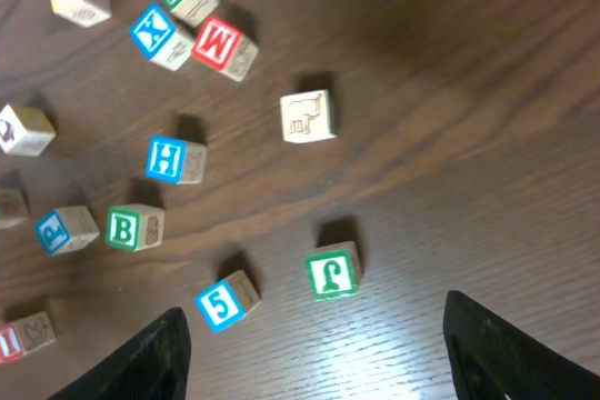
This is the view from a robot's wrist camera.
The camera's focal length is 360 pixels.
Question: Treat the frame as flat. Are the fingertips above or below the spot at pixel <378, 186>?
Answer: Below

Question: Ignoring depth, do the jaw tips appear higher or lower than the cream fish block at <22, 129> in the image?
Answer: Lower

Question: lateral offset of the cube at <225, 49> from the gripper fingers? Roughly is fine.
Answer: Left 6 centimetres

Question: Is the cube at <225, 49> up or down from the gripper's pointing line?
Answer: Up

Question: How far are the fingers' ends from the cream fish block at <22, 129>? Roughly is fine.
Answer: 32 centimetres

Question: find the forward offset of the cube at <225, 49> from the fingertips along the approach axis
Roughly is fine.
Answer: 19 centimetres

